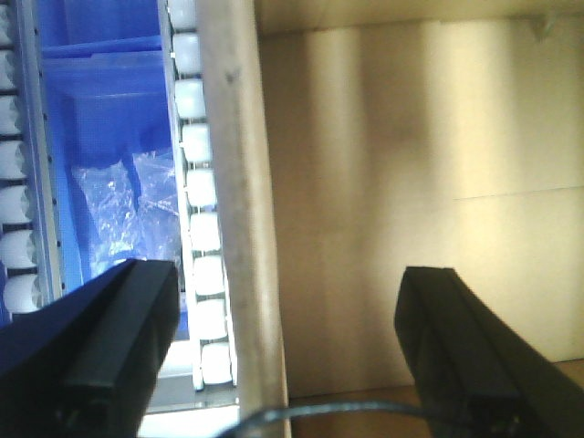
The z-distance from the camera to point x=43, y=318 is 3.3 inches.
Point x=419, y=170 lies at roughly 12.6 inches from the camera.
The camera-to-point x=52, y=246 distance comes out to 14.4 inches.
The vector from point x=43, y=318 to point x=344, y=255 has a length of 9.8 inches.
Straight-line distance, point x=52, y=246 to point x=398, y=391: 11.1 inches.
